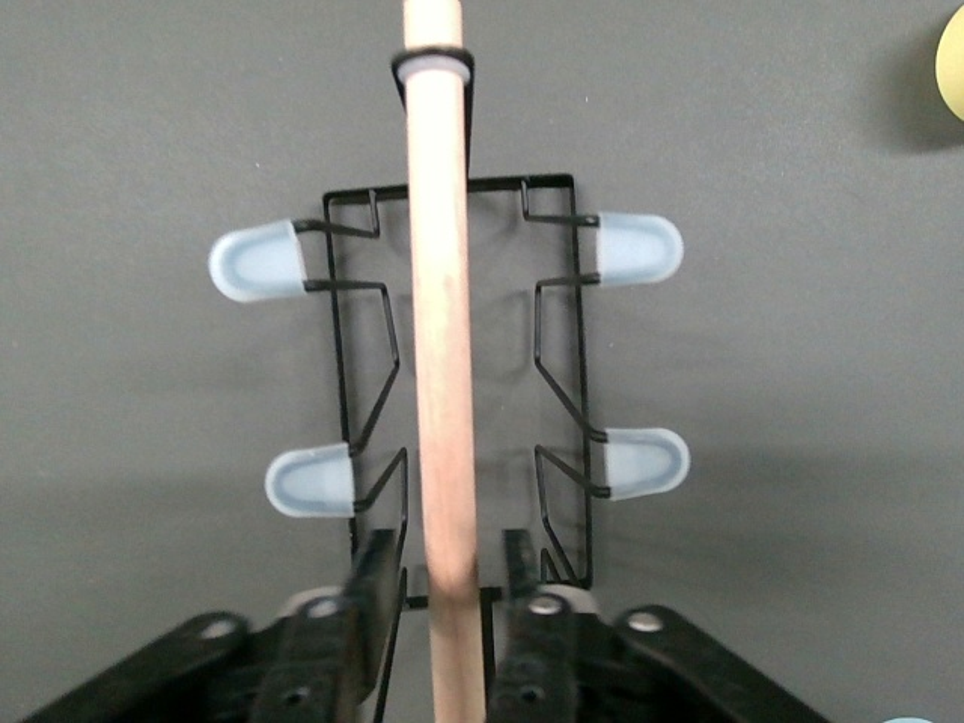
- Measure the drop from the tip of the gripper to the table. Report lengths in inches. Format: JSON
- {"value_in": 6.4}
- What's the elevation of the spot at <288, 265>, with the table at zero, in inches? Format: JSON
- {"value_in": 5.5}
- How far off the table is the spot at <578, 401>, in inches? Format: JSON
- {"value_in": 0.0}
